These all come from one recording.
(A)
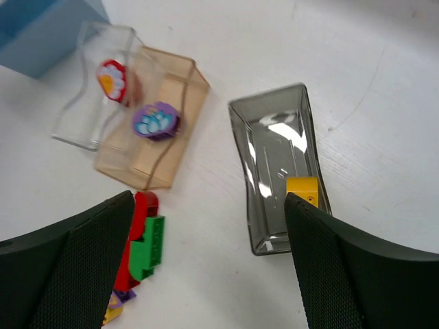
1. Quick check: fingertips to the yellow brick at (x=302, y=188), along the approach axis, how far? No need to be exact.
Roughly 8 cm.
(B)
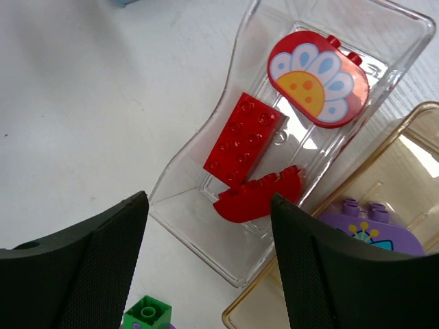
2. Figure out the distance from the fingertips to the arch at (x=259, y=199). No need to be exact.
4 cm away.
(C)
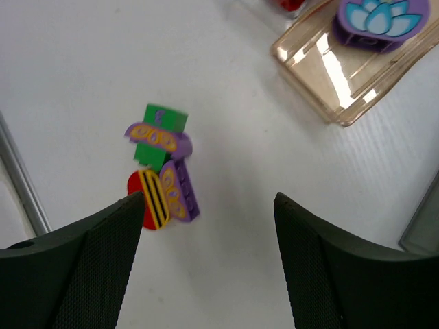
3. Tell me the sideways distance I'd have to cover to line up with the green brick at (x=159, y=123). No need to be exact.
Best guess: 5 cm to the left.
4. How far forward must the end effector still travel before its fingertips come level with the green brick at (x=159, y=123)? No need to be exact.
11 cm ahead.
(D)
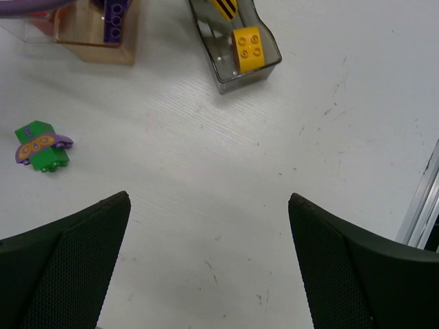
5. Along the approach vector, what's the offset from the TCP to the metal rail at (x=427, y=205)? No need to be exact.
13 cm along the approach axis.
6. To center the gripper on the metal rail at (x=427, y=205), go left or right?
Right.
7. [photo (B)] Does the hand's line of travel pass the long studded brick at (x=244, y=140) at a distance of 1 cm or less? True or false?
false
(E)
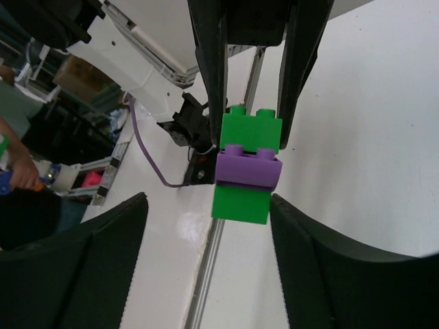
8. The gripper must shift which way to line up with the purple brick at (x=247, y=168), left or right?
The purple brick at (x=247, y=168)? right.
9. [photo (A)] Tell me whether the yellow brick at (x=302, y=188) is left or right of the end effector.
Should be right.
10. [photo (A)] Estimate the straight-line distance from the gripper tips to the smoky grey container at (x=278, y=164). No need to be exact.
The fingertips are 19 cm from the smoky grey container at (x=278, y=164).
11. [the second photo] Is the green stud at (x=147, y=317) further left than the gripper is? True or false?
true
